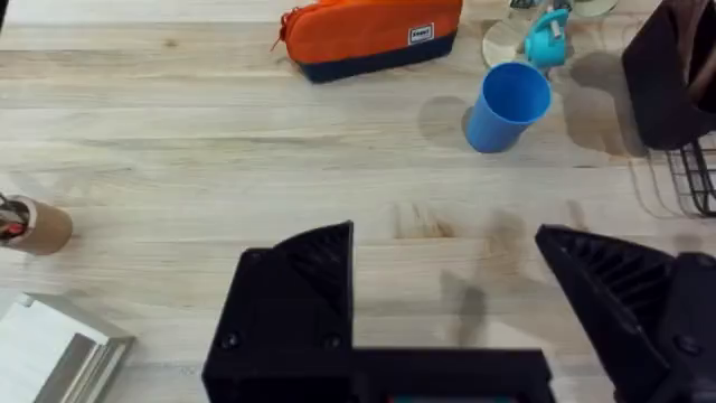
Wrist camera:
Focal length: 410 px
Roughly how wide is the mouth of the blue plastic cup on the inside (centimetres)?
7.1
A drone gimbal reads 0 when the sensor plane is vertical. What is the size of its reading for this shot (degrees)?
72
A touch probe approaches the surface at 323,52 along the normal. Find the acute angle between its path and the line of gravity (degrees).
65
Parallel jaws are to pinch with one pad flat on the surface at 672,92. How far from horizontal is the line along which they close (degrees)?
6
